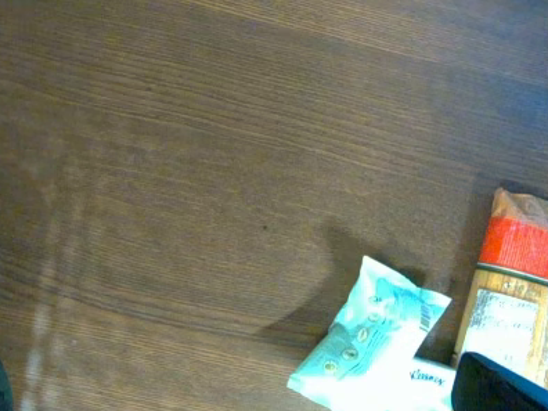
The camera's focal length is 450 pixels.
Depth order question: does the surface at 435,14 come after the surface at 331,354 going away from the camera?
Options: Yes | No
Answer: Yes
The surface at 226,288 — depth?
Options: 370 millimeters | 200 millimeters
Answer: 370 millimeters
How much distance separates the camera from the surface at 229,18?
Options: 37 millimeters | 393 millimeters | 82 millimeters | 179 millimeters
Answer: 393 millimeters
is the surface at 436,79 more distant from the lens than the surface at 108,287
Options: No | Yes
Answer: Yes
